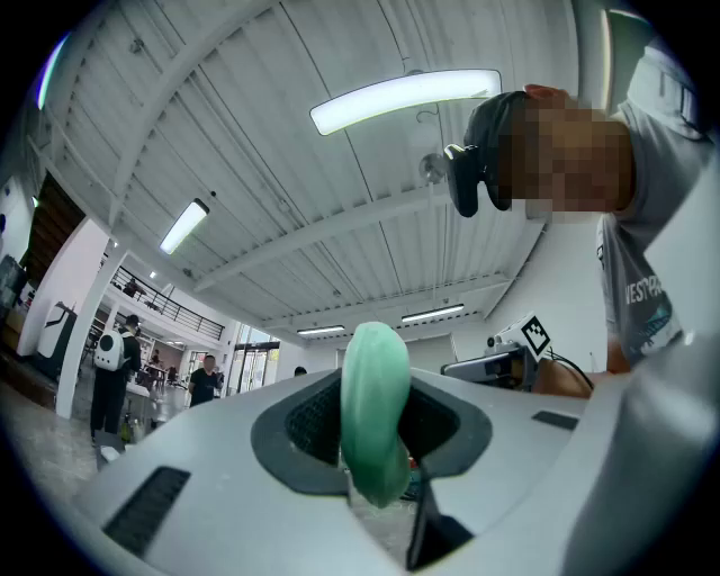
How much distance separates the camera from the spot at pixel (x=378, y=315)? Answer in meters. 3.89 meters
So is the spot at pixel (x=451, y=282) further from the camera than 2 meters, would you say? Reply YES or NO. YES
Need depth of the spot at pixel (x=260, y=226) from the camera. Answer in meters. 1.71 meters
What's the depth of the spot at pixel (x=390, y=182) in this frame? Answer in meters. 1.40 meters
